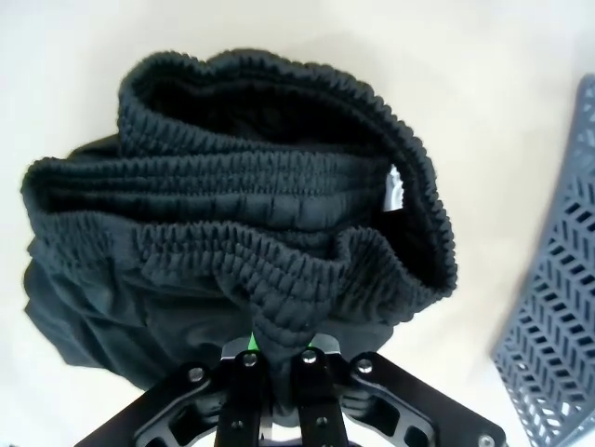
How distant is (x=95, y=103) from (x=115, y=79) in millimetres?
17

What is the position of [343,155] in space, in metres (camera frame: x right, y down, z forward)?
(0.016, -0.026, 0.114)

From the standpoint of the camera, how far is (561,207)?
7.59 inches

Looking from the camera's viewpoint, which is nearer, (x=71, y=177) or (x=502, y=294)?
(x=71, y=177)

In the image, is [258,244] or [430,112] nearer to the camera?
[258,244]

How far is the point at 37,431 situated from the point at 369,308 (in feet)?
1.584

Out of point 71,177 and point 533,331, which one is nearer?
point 71,177

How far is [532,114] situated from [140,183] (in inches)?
8.55

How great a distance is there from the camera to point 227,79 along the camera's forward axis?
110 mm

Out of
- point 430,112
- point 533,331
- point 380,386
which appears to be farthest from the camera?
point 533,331

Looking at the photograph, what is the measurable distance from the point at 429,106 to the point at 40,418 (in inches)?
19.61

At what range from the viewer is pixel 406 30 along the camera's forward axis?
0.140 m

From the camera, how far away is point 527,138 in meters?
0.175

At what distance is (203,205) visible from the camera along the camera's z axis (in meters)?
0.108

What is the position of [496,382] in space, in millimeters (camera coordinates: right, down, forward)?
(236, 178, 324)

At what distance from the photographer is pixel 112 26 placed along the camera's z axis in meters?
0.122

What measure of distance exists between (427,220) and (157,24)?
14.6cm

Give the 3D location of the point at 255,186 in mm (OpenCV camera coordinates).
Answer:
(-13, -14, 107)

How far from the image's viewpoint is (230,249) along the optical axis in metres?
0.107

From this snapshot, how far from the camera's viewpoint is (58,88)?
0.131 meters

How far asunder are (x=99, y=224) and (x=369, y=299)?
0.348ft

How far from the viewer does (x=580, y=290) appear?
0.172m

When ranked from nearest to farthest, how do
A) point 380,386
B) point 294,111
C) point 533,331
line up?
point 380,386 → point 294,111 → point 533,331
